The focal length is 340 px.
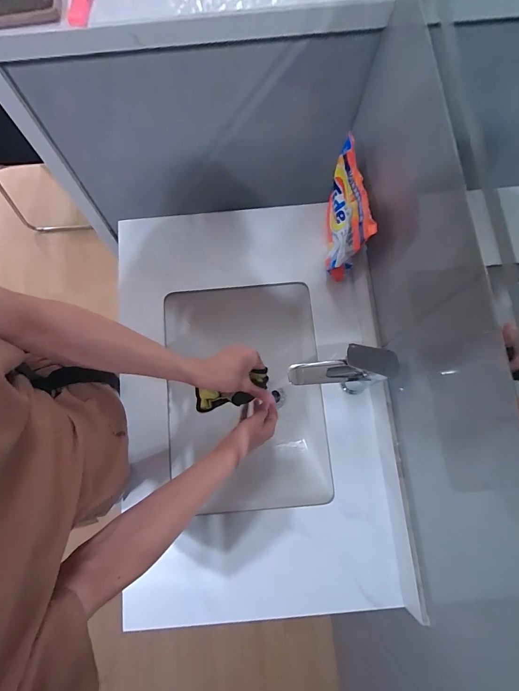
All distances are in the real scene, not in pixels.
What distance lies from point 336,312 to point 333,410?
0.198 meters

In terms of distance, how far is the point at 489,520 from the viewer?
0.591 metres

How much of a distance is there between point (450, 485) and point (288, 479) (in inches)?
12.74

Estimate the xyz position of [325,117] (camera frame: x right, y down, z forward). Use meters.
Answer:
(0.123, -0.420, 0.681)

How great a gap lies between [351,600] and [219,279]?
0.680 metres

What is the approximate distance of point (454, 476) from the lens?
2.143ft

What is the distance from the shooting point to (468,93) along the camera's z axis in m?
0.686

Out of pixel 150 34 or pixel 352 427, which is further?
pixel 352 427

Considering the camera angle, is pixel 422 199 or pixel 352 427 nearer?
pixel 352 427

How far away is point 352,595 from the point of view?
0.547 meters

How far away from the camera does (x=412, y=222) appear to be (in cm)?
54.1

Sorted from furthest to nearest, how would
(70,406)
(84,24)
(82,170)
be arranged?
(82,170)
(84,24)
(70,406)

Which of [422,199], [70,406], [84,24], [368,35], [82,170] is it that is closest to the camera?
[70,406]

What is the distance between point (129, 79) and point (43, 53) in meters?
0.115

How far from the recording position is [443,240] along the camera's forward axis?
2.521 feet

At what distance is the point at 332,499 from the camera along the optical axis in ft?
1.944

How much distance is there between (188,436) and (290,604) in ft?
1.180

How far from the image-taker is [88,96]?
577 mm

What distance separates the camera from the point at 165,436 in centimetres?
62.3

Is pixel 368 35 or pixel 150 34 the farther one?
pixel 368 35

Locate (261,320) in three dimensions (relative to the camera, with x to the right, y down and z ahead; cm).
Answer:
(0.4, -4.6, 73.1)

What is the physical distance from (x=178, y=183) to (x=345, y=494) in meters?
0.719

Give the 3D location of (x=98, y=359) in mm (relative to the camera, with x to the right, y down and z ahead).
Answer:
(-217, 24, 443)
